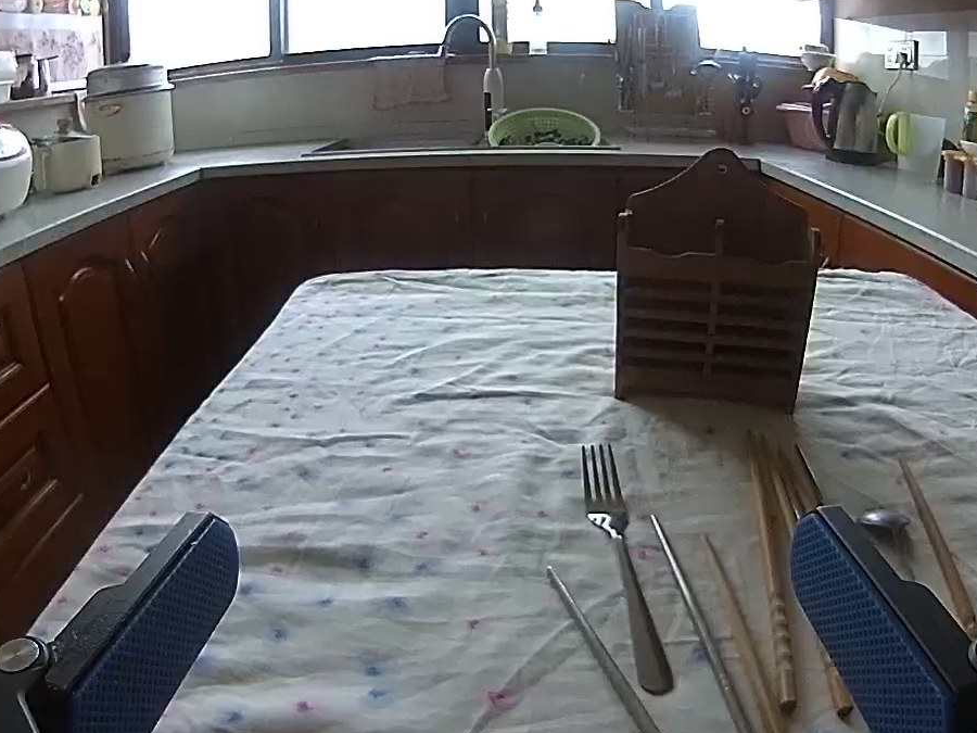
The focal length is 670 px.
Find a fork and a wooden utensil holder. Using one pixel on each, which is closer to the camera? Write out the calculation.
Fork: at (605, 506), depth: about 37.7 cm
Wooden utensil holder: at (719, 261), depth: about 45.4 cm
Depths: 37.7 < 45.4
Closer to the camera: fork
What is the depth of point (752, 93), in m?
1.835
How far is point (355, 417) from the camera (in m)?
0.476
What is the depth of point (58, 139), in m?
1.274
